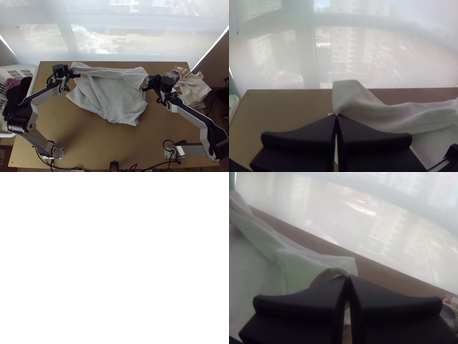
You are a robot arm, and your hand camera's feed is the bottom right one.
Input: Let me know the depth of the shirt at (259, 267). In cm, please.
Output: Around 27.0 cm.
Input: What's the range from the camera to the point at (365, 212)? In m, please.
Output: It's roughly 0.532 m from the lens.
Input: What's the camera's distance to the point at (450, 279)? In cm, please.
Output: The point at (450, 279) sits about 52.2 cm away.
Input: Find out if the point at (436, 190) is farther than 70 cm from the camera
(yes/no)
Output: no
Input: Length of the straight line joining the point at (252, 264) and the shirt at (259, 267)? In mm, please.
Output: Best guess: 24 mm.
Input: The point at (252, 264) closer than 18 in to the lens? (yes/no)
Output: yes
